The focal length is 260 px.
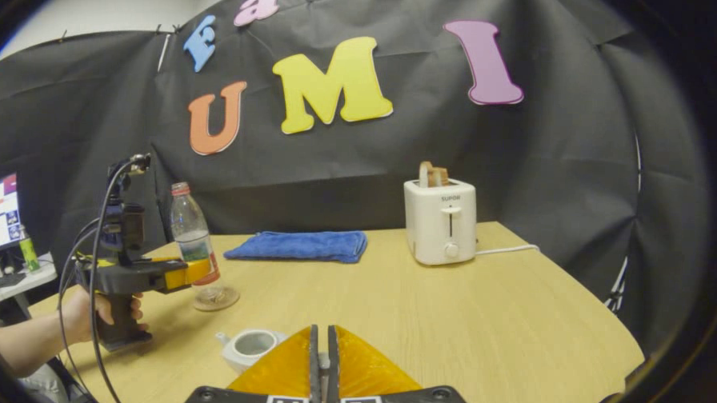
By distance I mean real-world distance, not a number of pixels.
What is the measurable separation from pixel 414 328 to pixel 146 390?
370mm

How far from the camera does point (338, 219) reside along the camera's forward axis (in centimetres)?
86.6

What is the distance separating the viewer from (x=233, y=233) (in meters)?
1.012

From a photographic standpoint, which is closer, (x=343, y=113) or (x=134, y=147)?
(x=343, y=113)

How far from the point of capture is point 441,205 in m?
0.492

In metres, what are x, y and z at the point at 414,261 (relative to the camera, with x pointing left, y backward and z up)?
(-0.126, -0.562, -0.147)

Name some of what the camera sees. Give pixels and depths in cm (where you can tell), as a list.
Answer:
- teapot [247,346]
- blue cloth [298,245]: 65.8 cm
- wooden table [451,321]: 31.7 cm
- coaster [216,299]: 39.8 cm
- white toaster [440,220]: 49.6 cm
- bottle [193,241]: 35.1 cm

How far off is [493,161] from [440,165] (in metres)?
0.161

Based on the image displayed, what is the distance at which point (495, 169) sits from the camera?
0.691 metres

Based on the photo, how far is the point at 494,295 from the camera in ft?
1.210

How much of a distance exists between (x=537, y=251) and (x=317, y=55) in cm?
92.0

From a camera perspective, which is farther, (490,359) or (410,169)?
(410,169)

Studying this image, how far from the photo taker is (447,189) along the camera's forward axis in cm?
49.8

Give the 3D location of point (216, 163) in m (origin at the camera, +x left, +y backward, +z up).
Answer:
(0.577, -0.972, 0.198)

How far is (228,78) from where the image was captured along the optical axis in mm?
911

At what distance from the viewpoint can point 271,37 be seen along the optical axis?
0.815m

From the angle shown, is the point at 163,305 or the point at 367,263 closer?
the point at 163,305

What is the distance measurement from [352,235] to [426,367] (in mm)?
529
